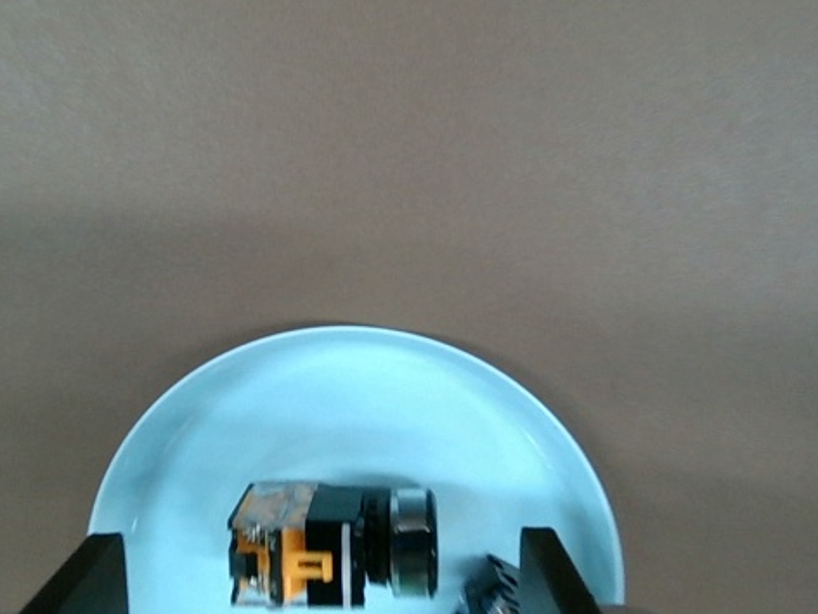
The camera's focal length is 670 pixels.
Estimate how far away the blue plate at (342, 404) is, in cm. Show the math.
True span ≈ 17.5 cm
Opposite edges: (94, 512), (610, 512)
Span in the image = 610 - 94 = 516 px
Distance from the camera = focal length · true span / span in the image = 670 · 17.5 / 516 = 22.7 cm
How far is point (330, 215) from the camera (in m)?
0.231
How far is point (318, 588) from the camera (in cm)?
20.8
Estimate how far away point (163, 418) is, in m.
0.228
